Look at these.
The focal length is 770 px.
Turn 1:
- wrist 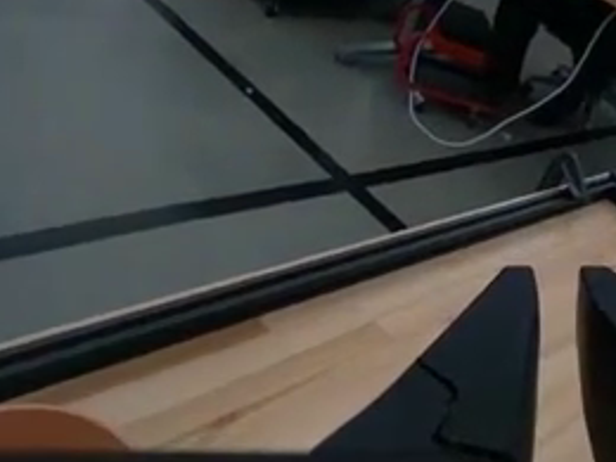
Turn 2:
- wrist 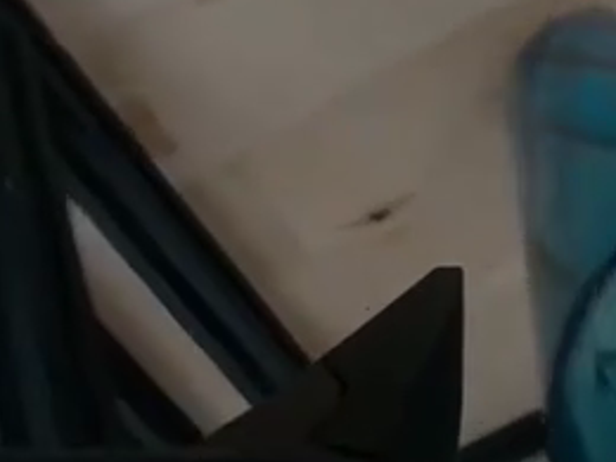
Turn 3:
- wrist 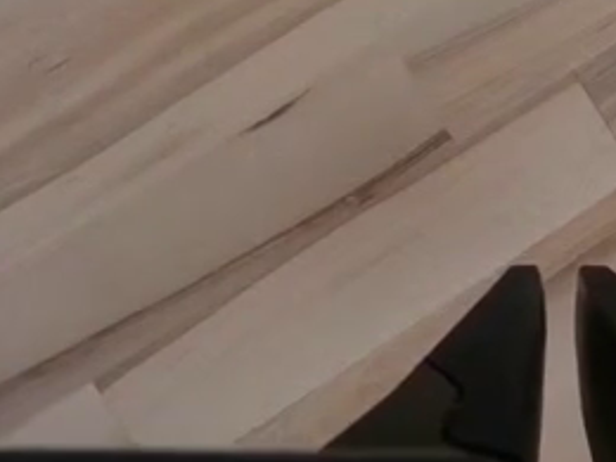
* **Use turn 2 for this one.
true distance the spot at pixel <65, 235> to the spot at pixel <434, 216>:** 0.4 feet
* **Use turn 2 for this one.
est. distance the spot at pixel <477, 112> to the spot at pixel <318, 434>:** 0.7 feet
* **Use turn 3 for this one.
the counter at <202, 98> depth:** 0.9 feet
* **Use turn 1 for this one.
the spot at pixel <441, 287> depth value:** 2.1 feet
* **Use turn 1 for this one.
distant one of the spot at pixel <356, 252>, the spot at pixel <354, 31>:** the spot at pixel <354, 31>
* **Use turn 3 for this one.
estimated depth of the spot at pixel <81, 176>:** 1.0 feet
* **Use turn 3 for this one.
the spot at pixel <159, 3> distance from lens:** 0.9 feet
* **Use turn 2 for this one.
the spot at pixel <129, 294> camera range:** 1.0 feet
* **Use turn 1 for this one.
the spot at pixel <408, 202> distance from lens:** 8.0 feet
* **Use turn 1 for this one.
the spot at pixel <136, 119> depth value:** 8.0 feet
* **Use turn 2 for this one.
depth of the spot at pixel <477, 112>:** 0.8 feet
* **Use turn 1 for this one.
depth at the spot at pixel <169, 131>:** 7.9 feet
